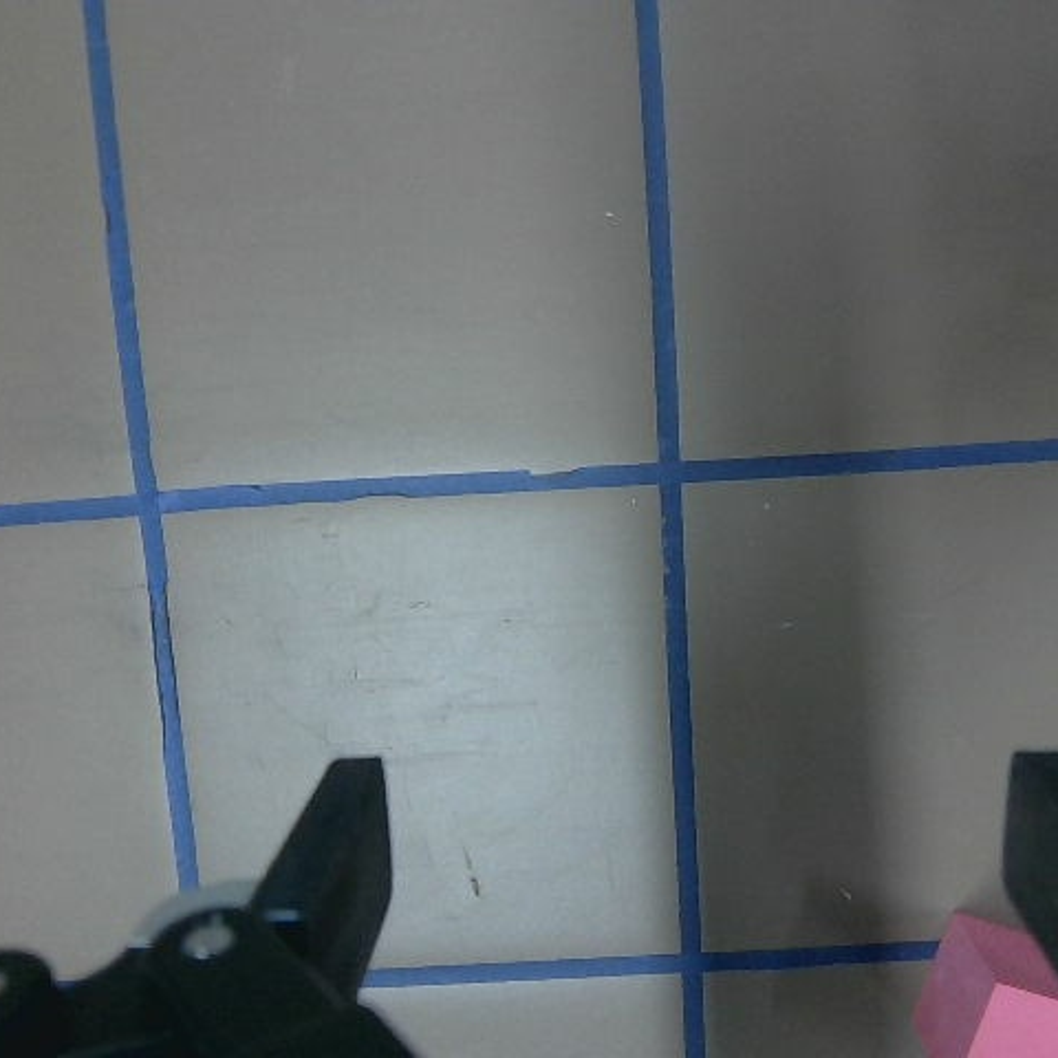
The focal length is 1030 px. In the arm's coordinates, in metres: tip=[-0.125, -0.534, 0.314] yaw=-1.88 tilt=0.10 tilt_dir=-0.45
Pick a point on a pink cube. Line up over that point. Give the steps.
Pink cube: at (992, 1001)
Going straight down, the gripper lands at: (655, 537)
Offset right in the image ~ 0.138 m
Offset up in the image ~ -0.191 m
Image right, in the arm's axes = (cos(yaw), sin(yaw)) = (cos(-1.88), sin(-1.88)) = (-0.304, -0.953)
Image up, in the arm's axes = (-sin(yaw), cos(yaw)) = (0.953, -0.304)
Move = offset right * image right + offset up * image up = 0.138 * (-0.304, -0.953) + (-0.191) * (0.953, -0.304) = (-0.224, -0.073) m
Target = tip + move = (-0.125, -0.534) + (-0.224, -0.073) = (-0.349, -0.607) m
Distance to move = sqrt((-0.224)**2 + (-0.073)**2) = 0.236 m
Lined up already (within 0.02 m)? 0.236 >= 0.02, so no
